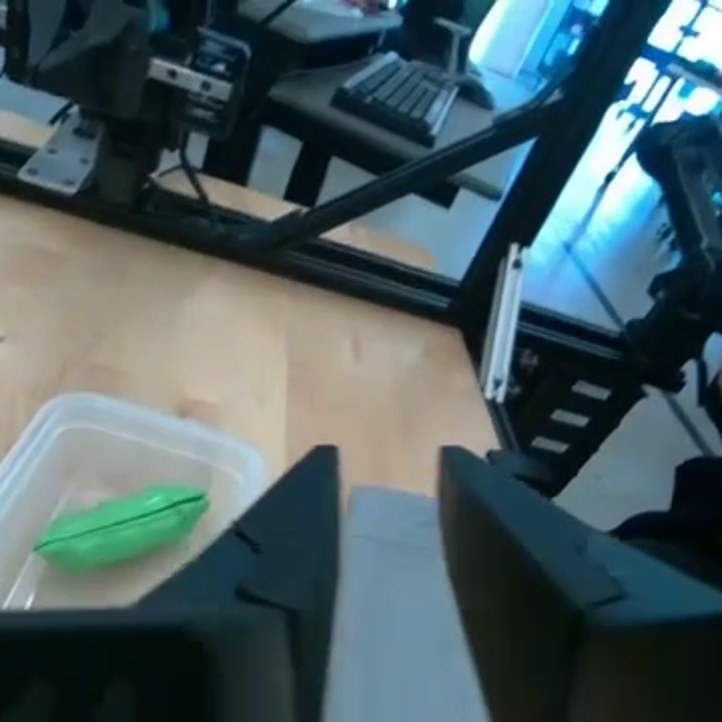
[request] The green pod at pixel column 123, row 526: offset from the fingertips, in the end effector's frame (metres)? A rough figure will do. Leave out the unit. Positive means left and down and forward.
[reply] 0.12, 0.13, 0.18
